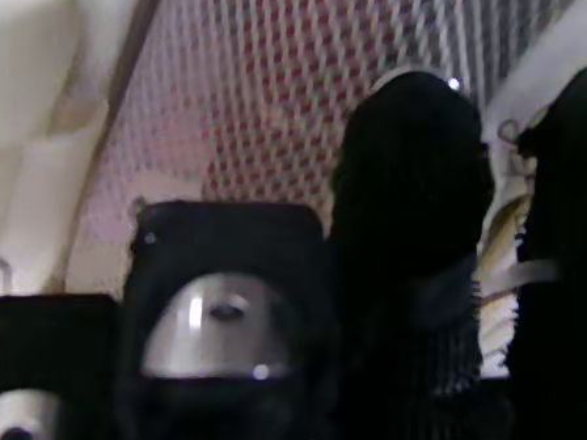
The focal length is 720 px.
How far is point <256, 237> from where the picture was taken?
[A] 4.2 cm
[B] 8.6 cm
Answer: [B]
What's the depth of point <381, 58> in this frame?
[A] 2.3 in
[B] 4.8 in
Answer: [B]
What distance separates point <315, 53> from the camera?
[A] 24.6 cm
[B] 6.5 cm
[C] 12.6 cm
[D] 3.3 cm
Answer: [C]
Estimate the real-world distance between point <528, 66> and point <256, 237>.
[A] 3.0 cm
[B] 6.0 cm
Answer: [B]
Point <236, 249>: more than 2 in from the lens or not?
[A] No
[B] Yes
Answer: [B]
